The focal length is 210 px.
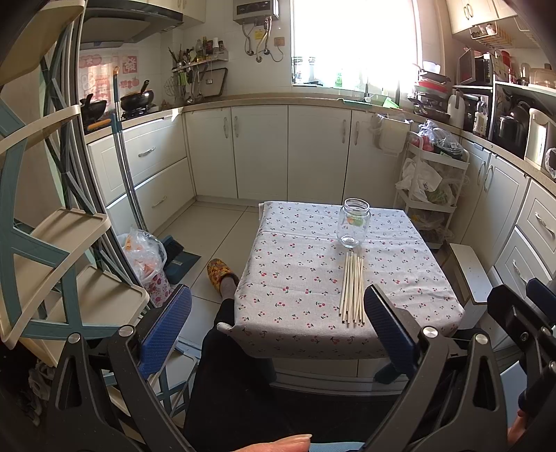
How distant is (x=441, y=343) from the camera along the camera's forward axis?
2.13 inches

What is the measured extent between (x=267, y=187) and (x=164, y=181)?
0.699 meters

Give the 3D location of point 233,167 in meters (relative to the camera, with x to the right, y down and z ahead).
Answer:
(-0.296, -0.406, 1.422)

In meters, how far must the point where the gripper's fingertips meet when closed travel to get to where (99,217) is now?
0.287

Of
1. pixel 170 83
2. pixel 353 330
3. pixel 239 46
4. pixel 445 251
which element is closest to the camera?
pixel 353 330

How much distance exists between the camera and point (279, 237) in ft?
1.946

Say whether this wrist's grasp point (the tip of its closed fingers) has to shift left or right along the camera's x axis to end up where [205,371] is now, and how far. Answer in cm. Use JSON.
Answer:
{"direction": "left", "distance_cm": 13.1}

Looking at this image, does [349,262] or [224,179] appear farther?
[224,179]

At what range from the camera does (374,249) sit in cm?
54.7

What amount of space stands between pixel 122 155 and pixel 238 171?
0.862 meters

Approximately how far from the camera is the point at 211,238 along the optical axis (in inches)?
50.79

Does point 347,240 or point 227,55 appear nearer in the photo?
point 347,240

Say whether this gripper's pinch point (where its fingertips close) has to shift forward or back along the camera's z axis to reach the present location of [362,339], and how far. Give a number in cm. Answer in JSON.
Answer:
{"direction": "forward", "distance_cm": 20.1}

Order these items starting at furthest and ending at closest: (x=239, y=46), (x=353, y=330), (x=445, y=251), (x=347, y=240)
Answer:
(x=239, y=46)
(x=445, y=251)
(x=347, y=240)
(x=353, y=330)

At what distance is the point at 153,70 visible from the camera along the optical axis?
4.255 ft

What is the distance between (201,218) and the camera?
147.6 centimetres

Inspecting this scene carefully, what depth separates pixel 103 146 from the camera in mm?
713

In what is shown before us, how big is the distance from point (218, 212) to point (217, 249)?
0.402 meters

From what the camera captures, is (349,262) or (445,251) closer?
(349,262)

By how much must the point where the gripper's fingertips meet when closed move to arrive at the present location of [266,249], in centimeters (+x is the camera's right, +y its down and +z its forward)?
(-2.5, 2.4, 41.9)

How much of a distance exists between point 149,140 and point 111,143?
0.970ft

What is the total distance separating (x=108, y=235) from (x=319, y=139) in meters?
1.157

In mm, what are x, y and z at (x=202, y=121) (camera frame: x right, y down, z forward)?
(-502, -713, 1271)

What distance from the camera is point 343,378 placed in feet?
1.972

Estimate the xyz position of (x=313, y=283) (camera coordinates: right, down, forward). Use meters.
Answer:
(0.082, 0.126, 0.453)

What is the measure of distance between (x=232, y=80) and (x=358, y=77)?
105.8 cm

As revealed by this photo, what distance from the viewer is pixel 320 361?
66.6 cm
